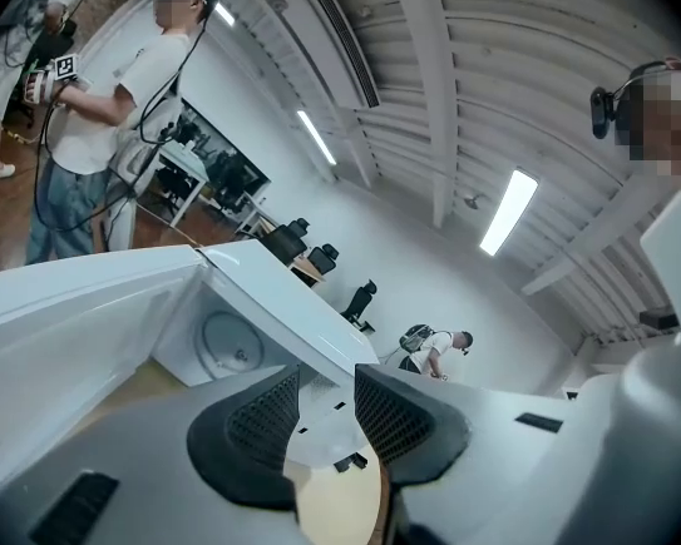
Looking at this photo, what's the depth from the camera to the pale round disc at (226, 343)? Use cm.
39.8 cm
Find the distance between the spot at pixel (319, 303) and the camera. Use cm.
49.3 cm
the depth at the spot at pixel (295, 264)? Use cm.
210.7 cm
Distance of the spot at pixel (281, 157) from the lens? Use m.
3.646 m
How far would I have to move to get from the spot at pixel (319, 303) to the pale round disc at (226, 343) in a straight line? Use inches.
10.1 in
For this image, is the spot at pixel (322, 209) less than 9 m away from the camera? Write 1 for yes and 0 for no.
1
